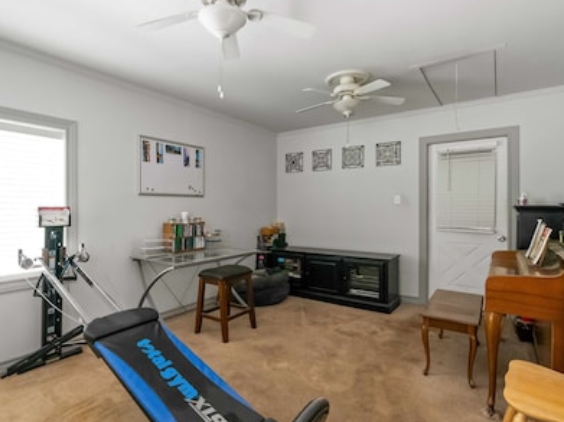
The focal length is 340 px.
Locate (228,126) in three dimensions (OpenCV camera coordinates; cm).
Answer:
(-78, -121, 460)

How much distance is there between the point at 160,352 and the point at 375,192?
3646 mm

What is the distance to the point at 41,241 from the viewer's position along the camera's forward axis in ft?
8.91

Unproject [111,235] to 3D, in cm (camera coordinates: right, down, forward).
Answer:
(-170, 24, 317)

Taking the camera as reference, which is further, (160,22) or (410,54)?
(410,54)

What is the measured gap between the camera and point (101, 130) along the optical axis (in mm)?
3054

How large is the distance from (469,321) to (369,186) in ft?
8.77

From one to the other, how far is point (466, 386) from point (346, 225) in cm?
275

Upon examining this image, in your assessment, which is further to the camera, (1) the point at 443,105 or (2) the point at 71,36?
(1) the point at 443,105

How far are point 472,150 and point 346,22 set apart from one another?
277 centimetres

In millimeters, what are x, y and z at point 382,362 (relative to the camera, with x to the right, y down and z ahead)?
(788, 1211, 2868)

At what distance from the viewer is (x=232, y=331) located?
133 inches

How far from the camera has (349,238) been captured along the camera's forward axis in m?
5.07

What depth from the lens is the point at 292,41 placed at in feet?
8.12

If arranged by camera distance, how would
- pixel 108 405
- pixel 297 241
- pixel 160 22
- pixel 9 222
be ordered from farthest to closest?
pixel 297 241, pixel 9 222, pixel 108 405, pixel 160 22

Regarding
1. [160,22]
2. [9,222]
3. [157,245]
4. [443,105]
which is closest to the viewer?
[160,22]

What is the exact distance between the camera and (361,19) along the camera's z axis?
87.5 inches

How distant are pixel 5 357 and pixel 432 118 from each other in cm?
504

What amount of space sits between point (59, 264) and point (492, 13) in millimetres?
3623

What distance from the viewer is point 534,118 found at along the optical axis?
12.8 feet

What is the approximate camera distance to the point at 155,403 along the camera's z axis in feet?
5.34

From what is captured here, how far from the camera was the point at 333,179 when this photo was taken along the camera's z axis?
5149 mm

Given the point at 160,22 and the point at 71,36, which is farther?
the point at 71,36
